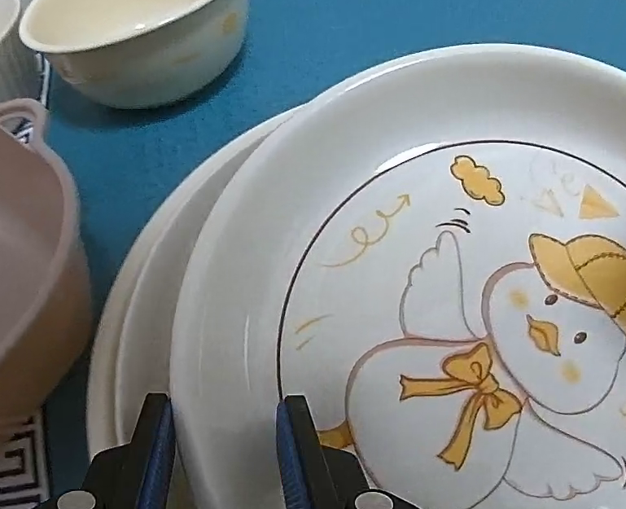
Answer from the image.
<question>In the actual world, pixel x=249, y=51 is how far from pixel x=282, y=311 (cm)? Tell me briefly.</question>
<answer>Approximately 15.6 cm.</answer>
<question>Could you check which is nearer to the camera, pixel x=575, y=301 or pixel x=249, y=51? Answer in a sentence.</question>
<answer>Pixel x=575, y=301 is nearer the lens.</answer>
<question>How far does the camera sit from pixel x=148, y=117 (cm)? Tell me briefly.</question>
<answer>Approximately 22.2 cm.</answer>
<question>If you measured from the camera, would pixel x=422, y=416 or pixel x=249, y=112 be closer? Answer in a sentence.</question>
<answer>Pixel x=422, y=416 is nearer.</answer>
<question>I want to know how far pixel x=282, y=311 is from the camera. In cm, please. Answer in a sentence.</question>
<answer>That's 14.5 cm.</answer>
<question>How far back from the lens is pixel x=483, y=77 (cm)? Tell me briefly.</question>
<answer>Roughly 16.2 cm.</answer>
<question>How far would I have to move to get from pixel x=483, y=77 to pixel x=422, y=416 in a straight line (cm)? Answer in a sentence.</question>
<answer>The distance is about 11.5 cm.</answer>
